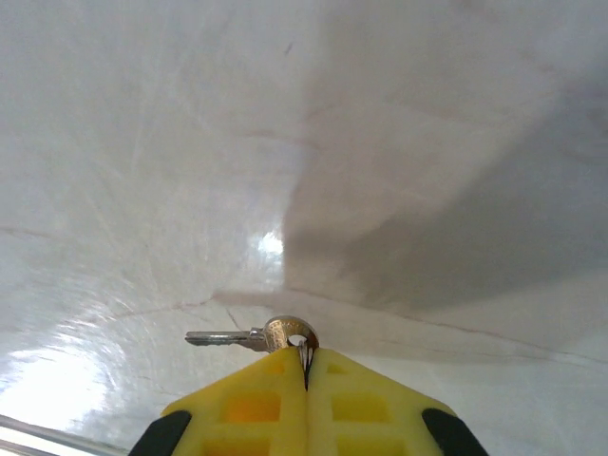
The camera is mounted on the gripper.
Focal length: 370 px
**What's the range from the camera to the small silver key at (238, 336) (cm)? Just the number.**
10.6

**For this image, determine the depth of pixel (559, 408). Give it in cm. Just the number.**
9.4

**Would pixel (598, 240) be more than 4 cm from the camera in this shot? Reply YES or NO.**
YES

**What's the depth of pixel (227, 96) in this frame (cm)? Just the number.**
7.8

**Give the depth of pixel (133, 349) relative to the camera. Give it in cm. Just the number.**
11.8

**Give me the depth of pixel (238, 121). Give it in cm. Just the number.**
8.0

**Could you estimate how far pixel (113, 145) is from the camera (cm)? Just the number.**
8.9

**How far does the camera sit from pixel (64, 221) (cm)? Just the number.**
10.2

